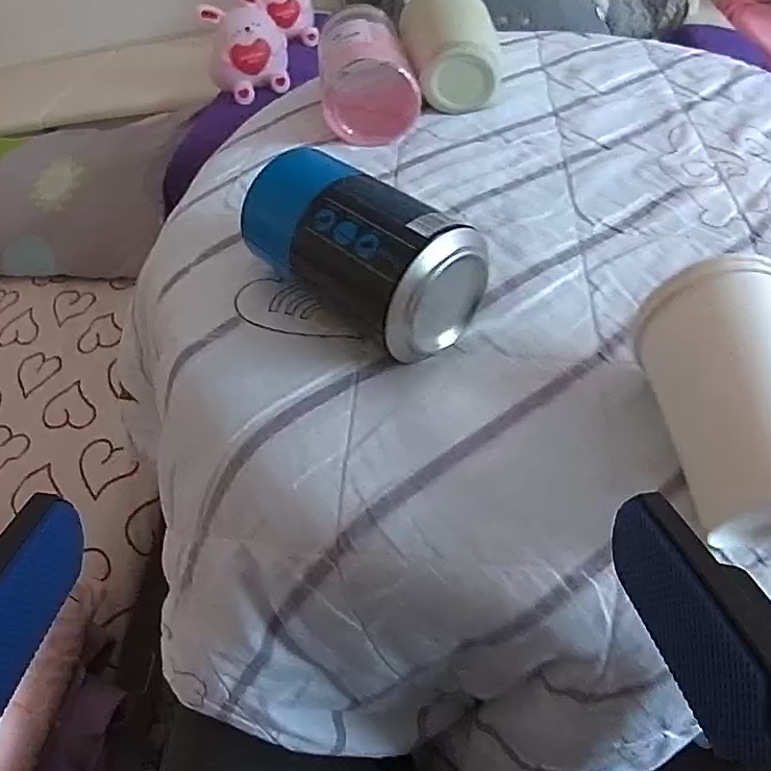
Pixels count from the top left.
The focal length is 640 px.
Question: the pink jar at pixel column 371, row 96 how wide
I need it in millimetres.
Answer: 62 millimetres

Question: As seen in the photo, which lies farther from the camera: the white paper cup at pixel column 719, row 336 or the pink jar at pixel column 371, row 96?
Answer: The pink jar

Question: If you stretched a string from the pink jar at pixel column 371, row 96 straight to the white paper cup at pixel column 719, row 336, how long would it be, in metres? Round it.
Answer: 0.29 metres

